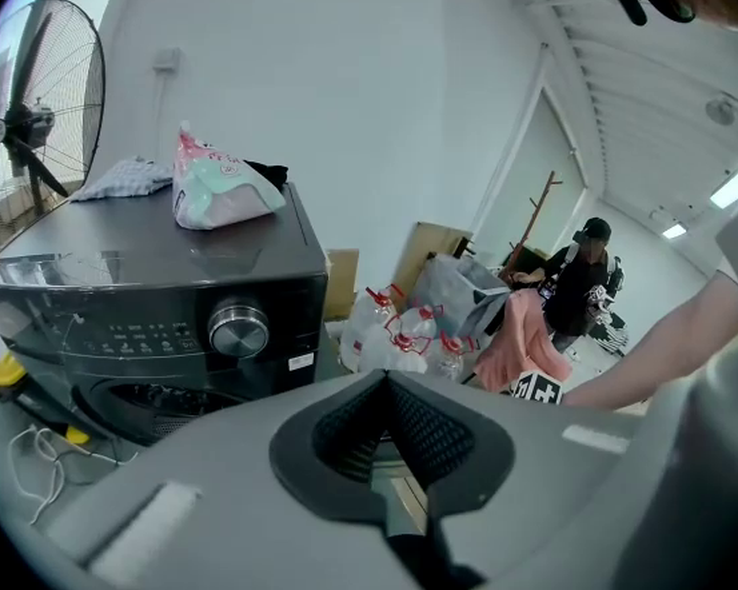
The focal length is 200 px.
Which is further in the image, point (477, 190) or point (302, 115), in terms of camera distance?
point (477, 190)

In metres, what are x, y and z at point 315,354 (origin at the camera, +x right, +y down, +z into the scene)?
(-0.081, 0.091, 0.299)

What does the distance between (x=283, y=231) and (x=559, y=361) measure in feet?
5.698

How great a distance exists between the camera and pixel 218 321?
0.175 metres

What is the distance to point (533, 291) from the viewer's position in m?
1.202

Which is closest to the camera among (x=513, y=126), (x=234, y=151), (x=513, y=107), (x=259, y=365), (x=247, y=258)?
(x=247, y=258)

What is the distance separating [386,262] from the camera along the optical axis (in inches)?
48.65

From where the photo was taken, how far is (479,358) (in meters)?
1.233

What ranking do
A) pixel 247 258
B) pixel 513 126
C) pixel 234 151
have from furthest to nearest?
pixel 513 126
pixel 234 151
pixel 247 258

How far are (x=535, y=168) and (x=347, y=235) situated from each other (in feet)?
6.807

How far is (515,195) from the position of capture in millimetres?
1533

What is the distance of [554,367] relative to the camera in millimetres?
1040

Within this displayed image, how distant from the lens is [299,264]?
0.218m

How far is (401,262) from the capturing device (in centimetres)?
128.1

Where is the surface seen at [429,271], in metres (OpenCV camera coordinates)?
(0.415, -0.159, 1.341)

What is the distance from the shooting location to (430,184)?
0.998m

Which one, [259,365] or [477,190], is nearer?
[259,365]

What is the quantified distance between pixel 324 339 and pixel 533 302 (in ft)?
4.648

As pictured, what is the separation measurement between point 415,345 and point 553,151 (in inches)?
101.63

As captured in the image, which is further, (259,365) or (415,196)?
(415,196)

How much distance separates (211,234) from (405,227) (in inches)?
41.20

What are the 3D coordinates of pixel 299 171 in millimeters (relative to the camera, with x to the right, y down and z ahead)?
(-290, -496, 712)

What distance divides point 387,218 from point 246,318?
3.217 feet
